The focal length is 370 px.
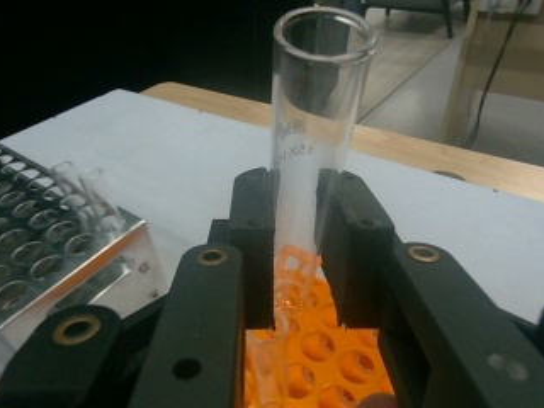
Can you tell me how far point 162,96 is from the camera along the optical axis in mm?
660

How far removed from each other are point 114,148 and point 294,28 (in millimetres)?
459

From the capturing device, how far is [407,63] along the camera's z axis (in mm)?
2617

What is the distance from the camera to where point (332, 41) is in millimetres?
74

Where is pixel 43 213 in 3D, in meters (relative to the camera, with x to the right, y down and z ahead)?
(-0.165, 0.007, 0.263)

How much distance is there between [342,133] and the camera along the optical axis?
2.96 inches

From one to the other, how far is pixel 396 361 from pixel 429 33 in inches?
146.70

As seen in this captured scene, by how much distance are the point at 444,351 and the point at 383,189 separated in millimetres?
337

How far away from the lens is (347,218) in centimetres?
8.2

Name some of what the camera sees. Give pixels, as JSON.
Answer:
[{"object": "clear tube", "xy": [311, 145]}]

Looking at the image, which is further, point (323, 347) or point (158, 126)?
point (158, 126)

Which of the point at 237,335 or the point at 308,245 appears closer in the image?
the point at 237,335

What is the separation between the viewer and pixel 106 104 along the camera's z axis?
591 mm

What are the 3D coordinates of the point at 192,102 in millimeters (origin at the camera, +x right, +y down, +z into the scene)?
(-134, -172, 625)

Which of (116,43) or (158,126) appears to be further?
(116,43)

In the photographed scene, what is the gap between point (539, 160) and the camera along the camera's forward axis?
1.490m

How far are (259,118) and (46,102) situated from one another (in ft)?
1.961

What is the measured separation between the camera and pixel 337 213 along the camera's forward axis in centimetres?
8.8
